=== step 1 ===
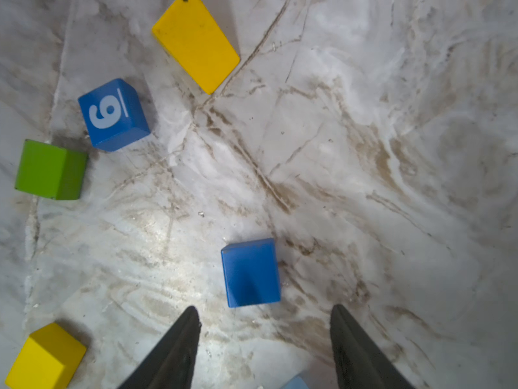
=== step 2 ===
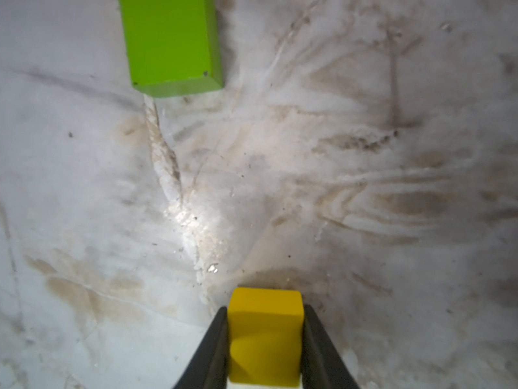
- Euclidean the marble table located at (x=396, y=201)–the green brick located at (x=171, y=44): 4 inches
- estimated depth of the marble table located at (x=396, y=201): 3 inches
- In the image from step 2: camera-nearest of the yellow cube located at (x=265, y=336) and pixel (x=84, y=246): The yellow cube located at (x=265, y=336)
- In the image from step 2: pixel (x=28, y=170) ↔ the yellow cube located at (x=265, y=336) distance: 5 inches
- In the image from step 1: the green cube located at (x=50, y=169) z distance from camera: 5 inches
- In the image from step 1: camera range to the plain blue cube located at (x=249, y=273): 5 inches
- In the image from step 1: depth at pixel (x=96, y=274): 6 inches
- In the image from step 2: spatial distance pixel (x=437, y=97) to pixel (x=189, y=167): 4 inches
